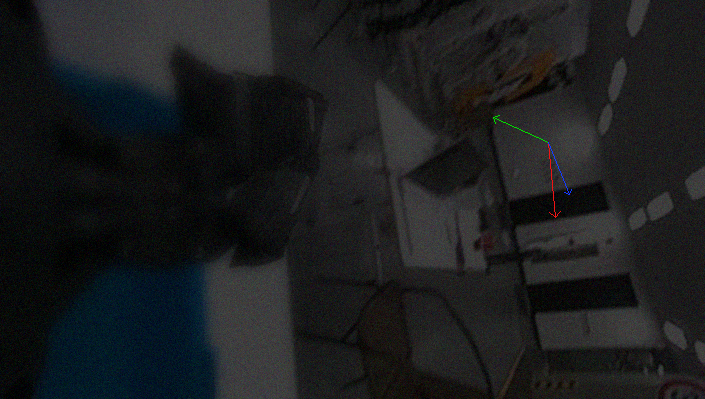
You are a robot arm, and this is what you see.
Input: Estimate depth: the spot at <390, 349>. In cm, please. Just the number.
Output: 142
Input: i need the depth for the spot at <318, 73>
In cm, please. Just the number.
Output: 237
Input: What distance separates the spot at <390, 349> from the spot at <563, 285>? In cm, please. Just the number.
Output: 726
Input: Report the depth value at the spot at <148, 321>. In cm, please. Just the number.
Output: 29
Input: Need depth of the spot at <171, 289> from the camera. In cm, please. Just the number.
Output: 29
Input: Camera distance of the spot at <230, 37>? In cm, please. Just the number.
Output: 50
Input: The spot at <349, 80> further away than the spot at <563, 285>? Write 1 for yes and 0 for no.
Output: 0
